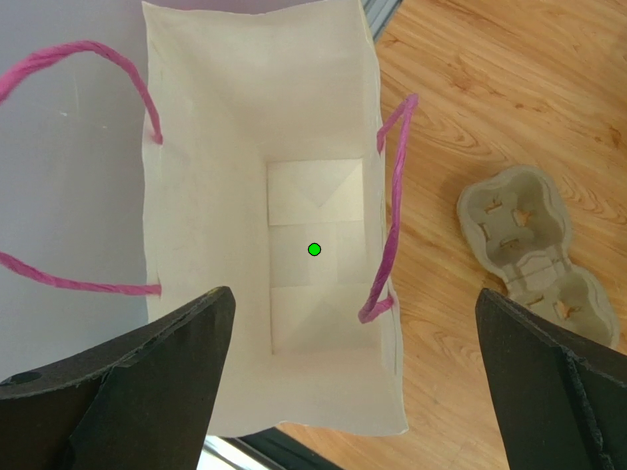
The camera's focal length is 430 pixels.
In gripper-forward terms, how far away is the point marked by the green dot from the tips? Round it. Along the tool axis, the point marked by the green dot sits beyond the tool tip by 20 cm.
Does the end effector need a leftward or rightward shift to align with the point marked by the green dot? The point marked by the green dot is positioned to the gripper's left.
